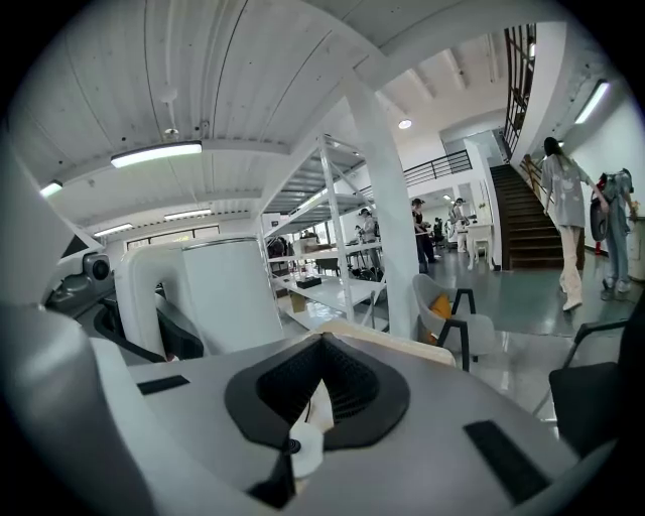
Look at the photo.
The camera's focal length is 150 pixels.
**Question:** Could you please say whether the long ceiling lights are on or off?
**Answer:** The long ceiling lights are on.

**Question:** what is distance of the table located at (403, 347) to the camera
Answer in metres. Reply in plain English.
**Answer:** The depth is 0.50 m.

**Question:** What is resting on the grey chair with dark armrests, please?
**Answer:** An orange-yellow item that looks like a cushion is on the grey chair.

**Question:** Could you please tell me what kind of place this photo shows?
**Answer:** It shows a large indoor space with white walls, a shiny floor and a high ceiling, which looks like a workshop or lab.

